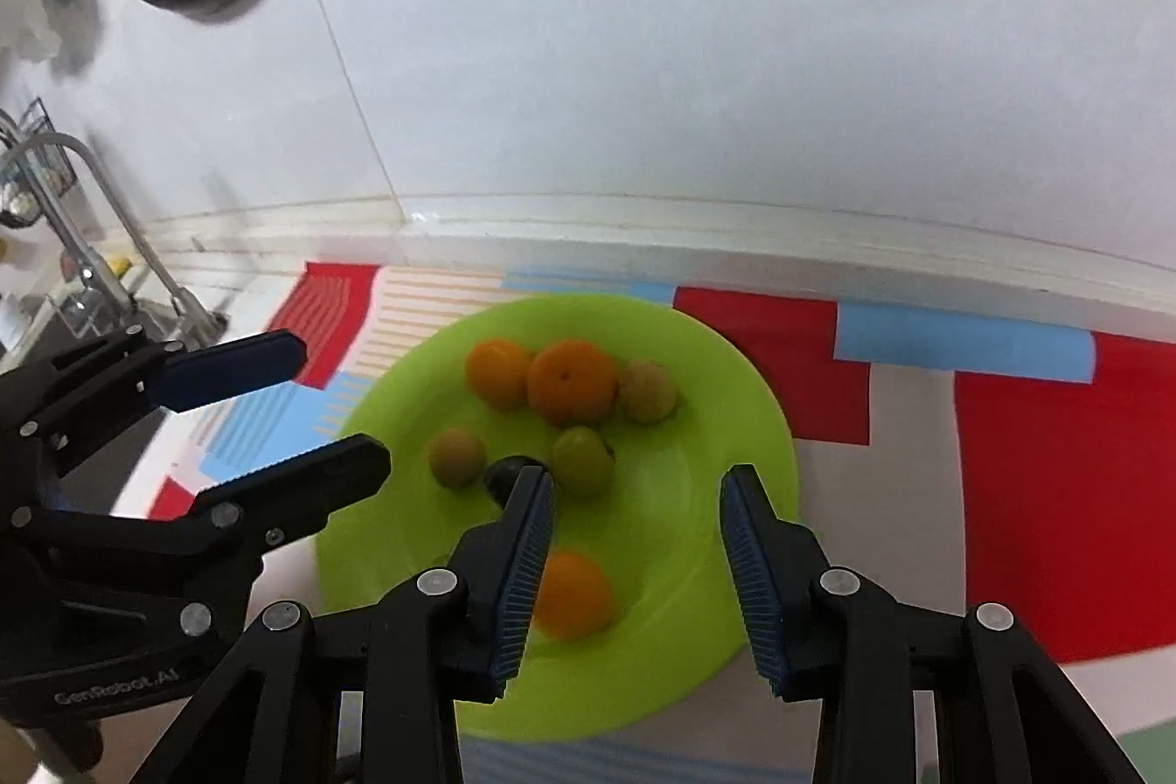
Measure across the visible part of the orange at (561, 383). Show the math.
Real size ≈ 4.0 cm
Opposite edges: (526, 383), (616, 383)
Size in the image = 616 − 526 = 90 px
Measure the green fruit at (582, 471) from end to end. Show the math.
Real size ≈ 2.9 cm
Opposite edges: (582, 426), (582, 496)
Size in the image = 496 − 426 = 70 px
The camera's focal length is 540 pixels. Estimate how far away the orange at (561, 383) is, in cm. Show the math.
Depth = focal length × real size / size in the image = 540 × 4.0 / 90 = 24.0 cm
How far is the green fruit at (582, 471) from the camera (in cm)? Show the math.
Depth = focal length × real size / size in the image = 540 × 2.9 / 70 = 22.4 cm
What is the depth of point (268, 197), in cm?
35.1
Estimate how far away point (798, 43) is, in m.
0.192
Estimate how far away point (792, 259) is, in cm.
25.9
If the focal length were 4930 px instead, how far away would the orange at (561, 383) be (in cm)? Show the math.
Depth = focal length × real size / size in the image = 4930 × 4.0 / 90 = 219.1 cm
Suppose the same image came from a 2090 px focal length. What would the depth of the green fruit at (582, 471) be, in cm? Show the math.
Depth = focal length × real size / size in the image = 2090 × 2.9 / 70 = 86.6 cm
